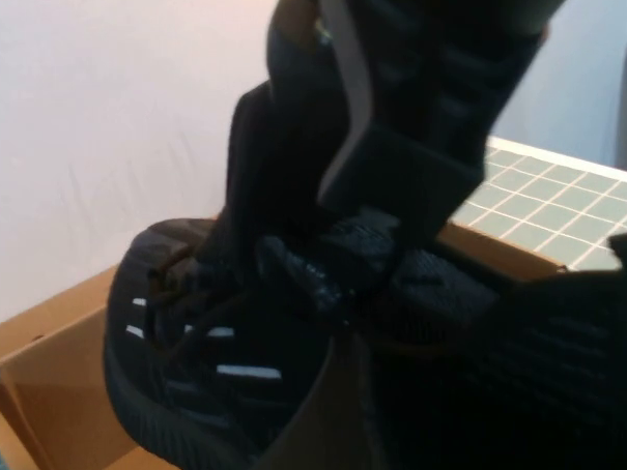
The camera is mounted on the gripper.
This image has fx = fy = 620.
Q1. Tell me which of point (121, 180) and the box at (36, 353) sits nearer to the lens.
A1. box at (36, 353)

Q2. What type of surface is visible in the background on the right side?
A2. A green surface with a white grid.

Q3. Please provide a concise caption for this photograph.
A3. A black gripper reaches over dark, textured items in an open cardboard box.

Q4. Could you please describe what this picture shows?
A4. The picture shows a close view of a dark gripper above an open brown box holding black items, one of which has short pale stripes, with a pale wall and a green gridded surface behind.

